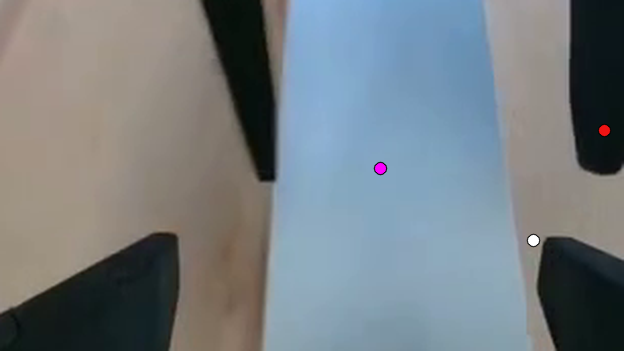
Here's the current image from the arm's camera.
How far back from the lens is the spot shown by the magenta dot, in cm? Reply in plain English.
That's 15 centimeters.

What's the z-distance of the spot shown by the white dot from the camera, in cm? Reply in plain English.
About 20 centimeters.

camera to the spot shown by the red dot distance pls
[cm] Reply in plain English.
Roughly 14 centimeters.

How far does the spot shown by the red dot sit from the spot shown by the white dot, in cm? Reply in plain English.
Somewhere around 7 centimeters.

